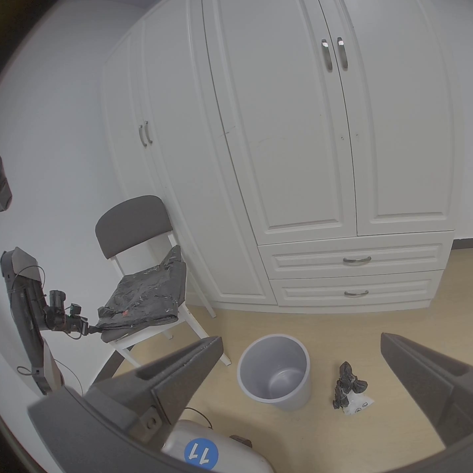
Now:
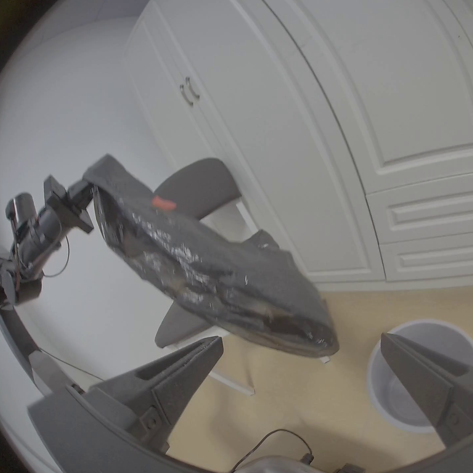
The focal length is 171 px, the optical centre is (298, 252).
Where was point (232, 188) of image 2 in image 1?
[165, 224]
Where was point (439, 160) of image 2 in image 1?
[306, 229]
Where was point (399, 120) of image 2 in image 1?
[280, 201]
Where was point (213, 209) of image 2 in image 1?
[147, 238]
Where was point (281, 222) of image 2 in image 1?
[201, 254]
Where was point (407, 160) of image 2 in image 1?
[284, 227]
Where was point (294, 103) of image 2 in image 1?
[215, 175]
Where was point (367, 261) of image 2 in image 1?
[262, 290]
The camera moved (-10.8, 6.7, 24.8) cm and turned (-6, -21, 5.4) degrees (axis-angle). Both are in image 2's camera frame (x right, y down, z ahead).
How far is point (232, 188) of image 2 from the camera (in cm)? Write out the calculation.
Same point in image 1: (165, 224)
Lens distortion: too large to triangulate
Depth by eye ≈ 58.1 cm
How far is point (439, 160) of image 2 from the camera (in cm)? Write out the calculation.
Same point in image 1: (306, 229)
Lens distortion: too large to triangulate
Depth by eye ≈ 31.6 cm
